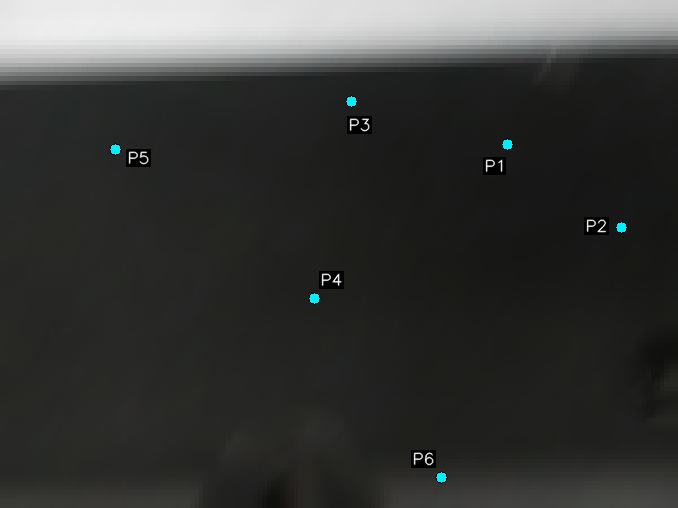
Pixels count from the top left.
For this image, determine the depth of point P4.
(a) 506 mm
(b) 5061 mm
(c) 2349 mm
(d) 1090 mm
(d)
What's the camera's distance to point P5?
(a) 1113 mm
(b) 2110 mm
(a)
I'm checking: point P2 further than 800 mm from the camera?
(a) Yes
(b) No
(a)
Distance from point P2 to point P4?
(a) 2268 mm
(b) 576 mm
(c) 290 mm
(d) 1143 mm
(c)
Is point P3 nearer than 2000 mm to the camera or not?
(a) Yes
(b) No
(a)
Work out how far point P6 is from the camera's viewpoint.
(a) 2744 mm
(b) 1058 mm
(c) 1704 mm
(b)
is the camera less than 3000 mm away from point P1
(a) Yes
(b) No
(a)
